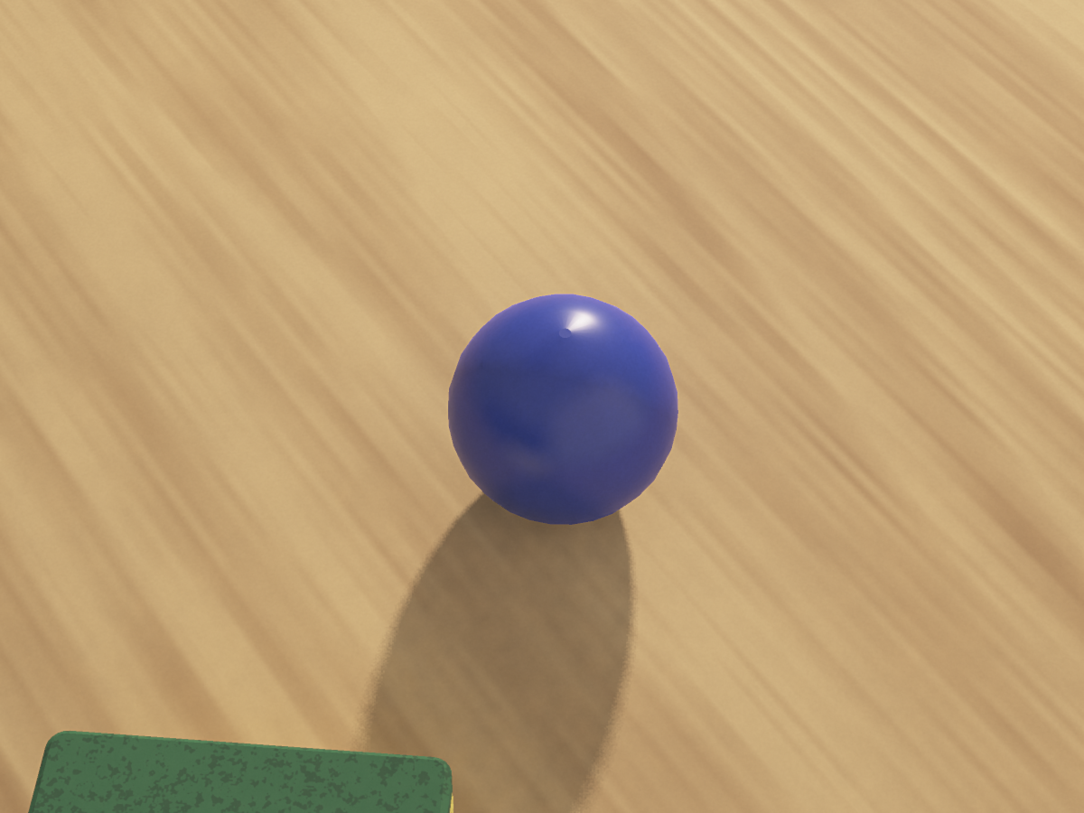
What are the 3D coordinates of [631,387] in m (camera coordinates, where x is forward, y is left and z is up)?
(0.337, -0.015, 0.003)

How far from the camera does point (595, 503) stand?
342mm

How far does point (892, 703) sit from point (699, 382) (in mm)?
75

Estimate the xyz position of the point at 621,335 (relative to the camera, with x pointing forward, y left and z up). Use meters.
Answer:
(0.341, -0.013, 0.012)

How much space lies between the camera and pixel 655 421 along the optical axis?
34.0 centimetres

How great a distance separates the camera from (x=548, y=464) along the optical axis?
335 millimetres

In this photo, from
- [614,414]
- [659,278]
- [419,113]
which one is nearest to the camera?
[614,414]

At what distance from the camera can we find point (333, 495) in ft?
1.199

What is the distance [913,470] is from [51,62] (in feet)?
0.668

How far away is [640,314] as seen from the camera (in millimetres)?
394

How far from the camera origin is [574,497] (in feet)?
1.114

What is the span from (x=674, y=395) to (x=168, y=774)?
0.109 metres

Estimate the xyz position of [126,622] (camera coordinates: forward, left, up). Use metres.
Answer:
(0.348, 0.071, -0.037)

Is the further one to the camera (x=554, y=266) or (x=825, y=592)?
(x=554, y=266)

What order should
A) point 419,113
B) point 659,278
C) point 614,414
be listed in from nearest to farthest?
point 614,414, point 659,278, point 419,113

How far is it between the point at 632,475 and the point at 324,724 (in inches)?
2.58

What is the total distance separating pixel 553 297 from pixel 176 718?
0.094m

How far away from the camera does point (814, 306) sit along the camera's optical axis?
0.395 m

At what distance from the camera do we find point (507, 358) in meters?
0.337

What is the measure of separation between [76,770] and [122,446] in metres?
0.093

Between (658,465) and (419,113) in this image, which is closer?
(658,465)

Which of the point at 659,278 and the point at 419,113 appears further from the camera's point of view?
the point at 419,113

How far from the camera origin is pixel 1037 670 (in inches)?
13.54
